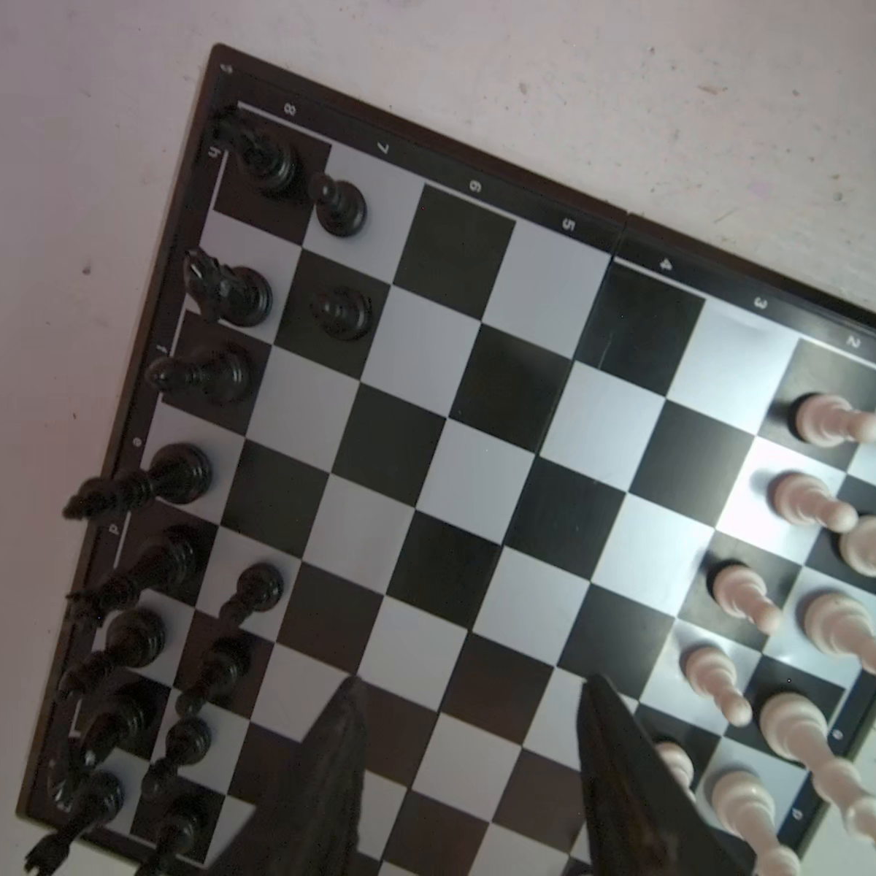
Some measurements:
Looking at the image, is the black pawn at column 341, row 208 situated on the gripper's left or right? Left.
Along the approach direction, how far is the board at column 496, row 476 past the fingertips? 8.1 centimetres ahead.
So is the board left of the fingers, or right of them? That's right.
How much approach distance remains between the fingertips and the black pawn at column 341, row 208? The black pawn at column 341, row 208: 10.4 centimetres.
